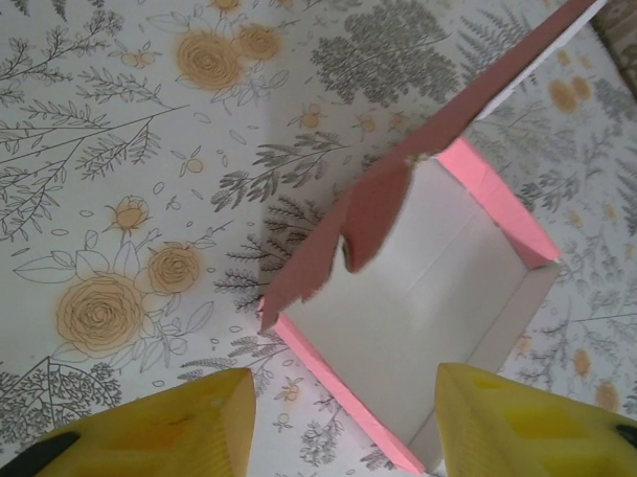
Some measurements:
Operator: The paper box located at (429, 268): how far in front of the fingers, along the direction the hand points? Measure in mm. A rough figure will do. Number only.
Robot: 193
Operator: The line-drawn rose located at (100, 314): how far in front of the fingers, along the direction the hand points? Measure in mm. A rough figure will do. Number only.
Robot: 101
Operator: How far left or right of the fingertips is the line-drawn rose located at (100, 314)? Measure in mm. A rough figure will do.
Robot: left by 125
Operator: Lateral shift needed to align the end effector with the paper box located at (429, 268)? Measure in mm. A rough figure will do.
Robot: right by 65
